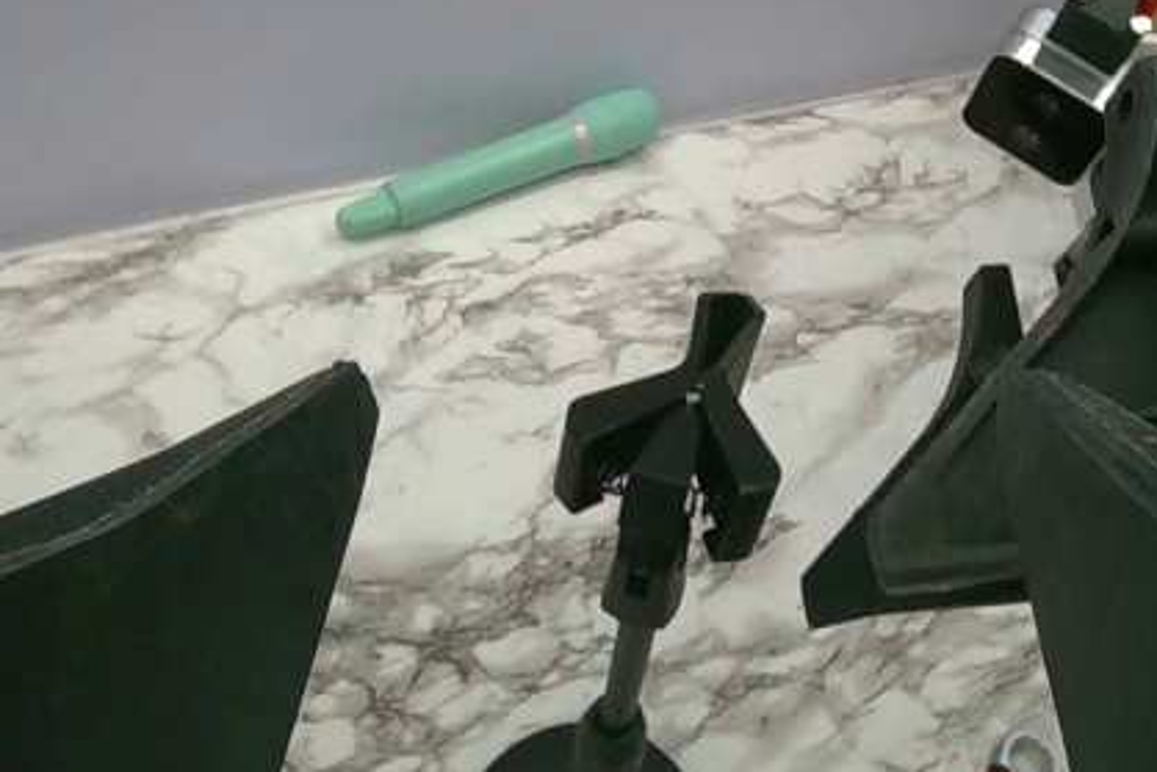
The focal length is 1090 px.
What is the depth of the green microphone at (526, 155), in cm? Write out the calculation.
Physical size ≈ 23.1 cm
Edges: (336, 218), (657, 112)
Size in pixels = √((657 − 336)² + (218 − 112)²) = 338 px
Depth = focal length × physical size / size in pixels = 1090 × 23.1 / 338 = 74.5 cm
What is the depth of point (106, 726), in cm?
8.6
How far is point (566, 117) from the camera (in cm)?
75.2
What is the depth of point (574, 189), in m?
0.760
